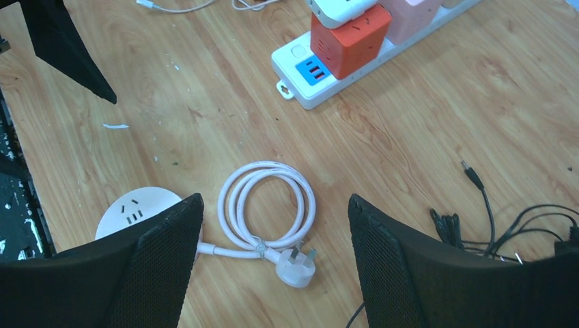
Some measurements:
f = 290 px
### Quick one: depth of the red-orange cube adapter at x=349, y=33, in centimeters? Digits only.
28.2

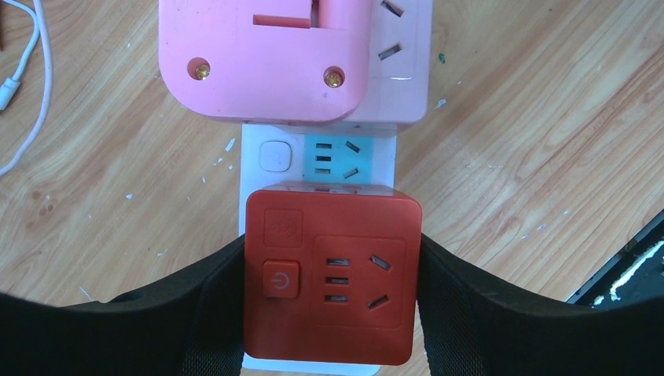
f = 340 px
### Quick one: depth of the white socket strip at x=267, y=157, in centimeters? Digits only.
16.8

